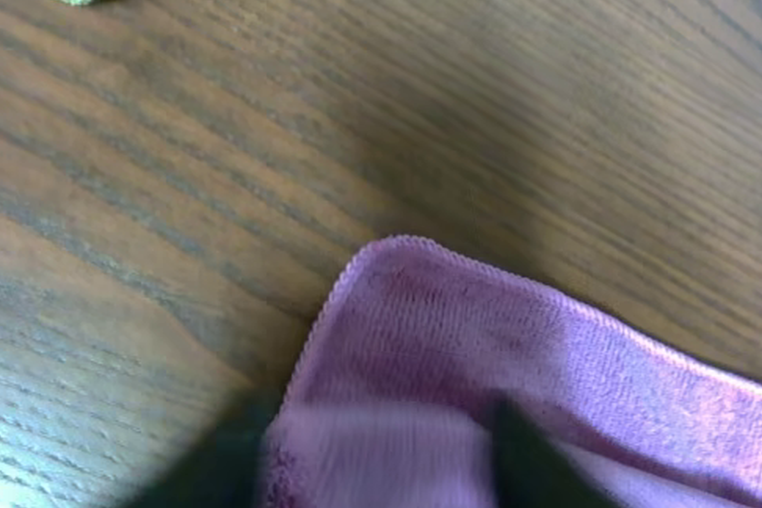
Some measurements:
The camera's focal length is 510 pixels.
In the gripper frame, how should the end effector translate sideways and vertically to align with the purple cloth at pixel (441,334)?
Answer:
0.022 metres to the right, 0.021 metres down
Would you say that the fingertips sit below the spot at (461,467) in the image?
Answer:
no
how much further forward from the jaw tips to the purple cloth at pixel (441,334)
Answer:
0.052 metres
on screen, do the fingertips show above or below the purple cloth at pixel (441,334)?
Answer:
below
